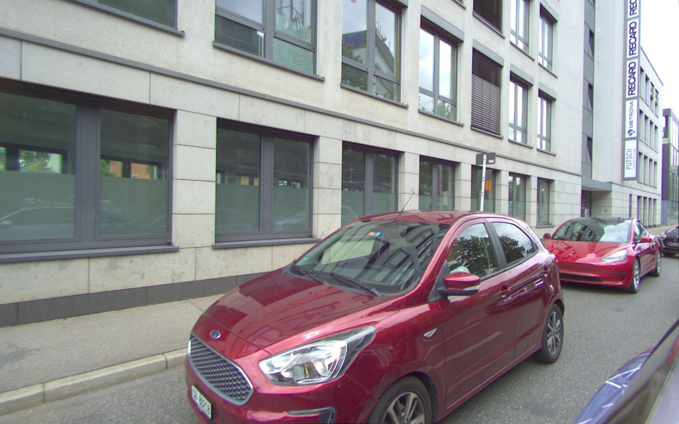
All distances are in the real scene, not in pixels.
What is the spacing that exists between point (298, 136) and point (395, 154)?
295 centimetres

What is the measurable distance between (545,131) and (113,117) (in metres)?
17.0

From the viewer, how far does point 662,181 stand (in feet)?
116

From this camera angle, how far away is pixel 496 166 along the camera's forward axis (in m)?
11.8

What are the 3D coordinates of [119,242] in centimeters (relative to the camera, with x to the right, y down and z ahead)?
(-302, 47, 491)

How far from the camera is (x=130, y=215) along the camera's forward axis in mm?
5038

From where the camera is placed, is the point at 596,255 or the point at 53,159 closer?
the point at 53,159

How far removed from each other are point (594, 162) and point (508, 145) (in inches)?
623

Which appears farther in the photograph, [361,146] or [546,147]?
[546,147]

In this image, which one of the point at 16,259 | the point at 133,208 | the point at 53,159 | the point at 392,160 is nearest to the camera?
the point at 16,259

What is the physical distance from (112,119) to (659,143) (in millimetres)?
46468

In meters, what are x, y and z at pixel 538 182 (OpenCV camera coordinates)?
(8.25, -1.01, 14.21)

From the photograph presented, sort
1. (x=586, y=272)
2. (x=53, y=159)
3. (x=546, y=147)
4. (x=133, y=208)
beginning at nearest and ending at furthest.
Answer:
(x=53, y=159), (x=133, y=208), (x=586, y=272), (x=546, y=147)

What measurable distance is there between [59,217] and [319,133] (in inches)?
171

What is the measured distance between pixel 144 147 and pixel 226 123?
4.38 feet

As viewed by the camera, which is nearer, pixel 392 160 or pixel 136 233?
pixel 136 233

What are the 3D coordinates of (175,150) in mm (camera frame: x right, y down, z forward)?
(-2413, -839, 5307)

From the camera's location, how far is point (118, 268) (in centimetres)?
473

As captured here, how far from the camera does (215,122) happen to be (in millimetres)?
5583

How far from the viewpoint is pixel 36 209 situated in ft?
14.3

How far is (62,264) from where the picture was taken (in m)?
4.34

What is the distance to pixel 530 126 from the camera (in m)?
14.1

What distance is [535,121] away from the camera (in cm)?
1405
